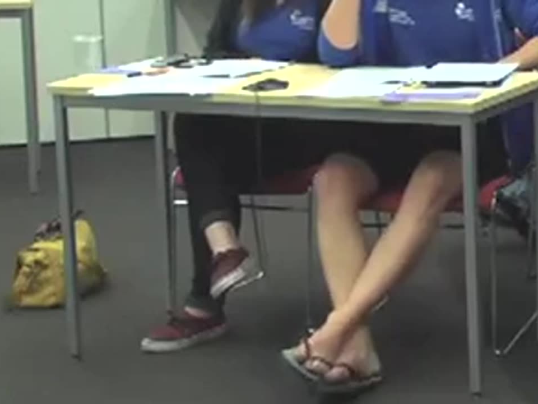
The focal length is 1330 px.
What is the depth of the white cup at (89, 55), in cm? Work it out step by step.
Opposite edges: (87, 33), (87, 72)
Physical size ~ 17.6 cm
Apparent size = 72 - 33 = 39 px
Depth = focal length * physical size / apparent size = 1330 * 17.6 / 39 = 600.2 cm
